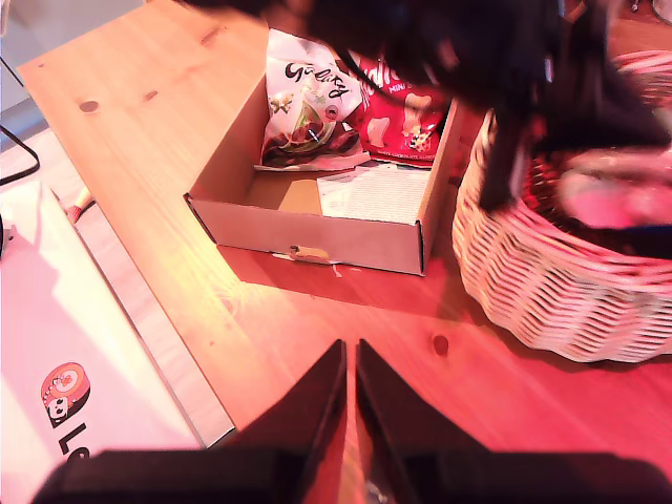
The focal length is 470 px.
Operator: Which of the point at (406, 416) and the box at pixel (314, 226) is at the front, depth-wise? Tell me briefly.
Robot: That's the point at (406, 416).
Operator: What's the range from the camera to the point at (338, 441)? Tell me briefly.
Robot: The camera is 10.9 cm from the point at (338, 441).
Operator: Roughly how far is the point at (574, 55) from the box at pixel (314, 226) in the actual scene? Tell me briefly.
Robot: The distance is about 19.8 cm.
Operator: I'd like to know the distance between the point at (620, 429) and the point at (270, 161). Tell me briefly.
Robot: Around 36.9 cm.
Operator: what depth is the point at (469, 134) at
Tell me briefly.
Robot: Maybe 47.9 cm.
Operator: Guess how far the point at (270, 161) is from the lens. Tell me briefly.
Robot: The camera is 48.1 cm from the point at (270, 161).
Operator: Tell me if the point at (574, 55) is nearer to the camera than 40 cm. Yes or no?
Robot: yes
